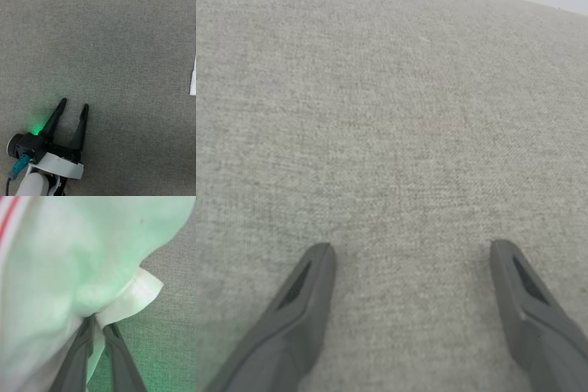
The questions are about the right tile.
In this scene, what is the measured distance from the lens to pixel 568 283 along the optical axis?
0.101 m

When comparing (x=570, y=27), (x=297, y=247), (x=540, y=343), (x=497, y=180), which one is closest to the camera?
(x=540, y=343)

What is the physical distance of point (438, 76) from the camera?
15.0 cm

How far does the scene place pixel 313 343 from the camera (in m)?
0.078

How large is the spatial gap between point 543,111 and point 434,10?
8.1 centimetres

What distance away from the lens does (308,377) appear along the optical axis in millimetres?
77

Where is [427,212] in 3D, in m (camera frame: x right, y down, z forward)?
(0.010, 0.004, 0.106)

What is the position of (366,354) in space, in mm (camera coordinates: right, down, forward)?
(-5, 32, 82)

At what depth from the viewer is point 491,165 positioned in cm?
12.3

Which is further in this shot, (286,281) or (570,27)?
(570,27)

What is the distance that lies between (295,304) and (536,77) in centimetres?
14.2

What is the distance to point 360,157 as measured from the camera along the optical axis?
0.372 ft

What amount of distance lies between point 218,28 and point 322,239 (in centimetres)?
9.5

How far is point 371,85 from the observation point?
0.136 meters

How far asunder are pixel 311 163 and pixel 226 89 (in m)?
0.039

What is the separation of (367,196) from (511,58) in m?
0.112

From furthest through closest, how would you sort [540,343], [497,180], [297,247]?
[497,180]
[297,247]
[540,343]

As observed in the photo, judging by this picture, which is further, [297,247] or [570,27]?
[570,27]

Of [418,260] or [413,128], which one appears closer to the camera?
[418,260]

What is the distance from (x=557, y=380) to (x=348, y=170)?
7.1cm

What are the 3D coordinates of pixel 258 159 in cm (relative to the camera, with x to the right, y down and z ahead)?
(-3.5, -1.0, 10.6)

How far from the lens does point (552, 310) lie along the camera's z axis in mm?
74

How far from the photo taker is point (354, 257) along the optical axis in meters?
0.094
